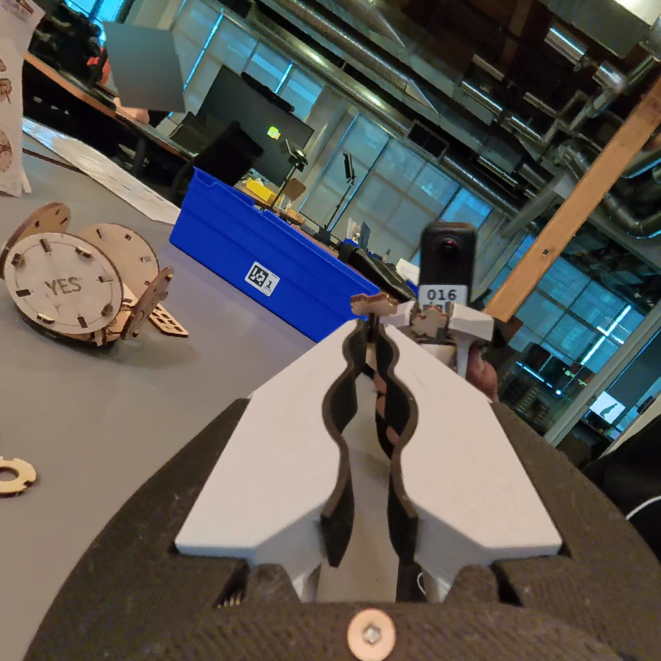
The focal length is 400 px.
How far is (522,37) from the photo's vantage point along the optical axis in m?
3.543

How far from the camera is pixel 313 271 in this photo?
1.798ft

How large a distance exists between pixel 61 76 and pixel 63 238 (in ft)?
7.533

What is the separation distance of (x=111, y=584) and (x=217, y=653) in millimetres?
23

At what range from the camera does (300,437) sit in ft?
0.276

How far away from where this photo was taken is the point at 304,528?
6.6cm

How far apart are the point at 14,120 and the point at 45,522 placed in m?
0.394

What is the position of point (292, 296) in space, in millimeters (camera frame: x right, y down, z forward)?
(-46, -42, 562)

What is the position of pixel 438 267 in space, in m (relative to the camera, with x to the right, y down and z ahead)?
(0.092, -0.050, 0.328)

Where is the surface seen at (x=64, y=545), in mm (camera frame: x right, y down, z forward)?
(-89, 74, 144)

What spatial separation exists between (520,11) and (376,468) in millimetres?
4283

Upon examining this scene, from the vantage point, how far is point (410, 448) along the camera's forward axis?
0.260 feet

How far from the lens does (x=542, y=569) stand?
0.055 meters

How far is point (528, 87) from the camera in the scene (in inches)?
158.64

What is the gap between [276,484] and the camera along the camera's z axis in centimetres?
7.4

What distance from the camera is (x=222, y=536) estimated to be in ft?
0.216
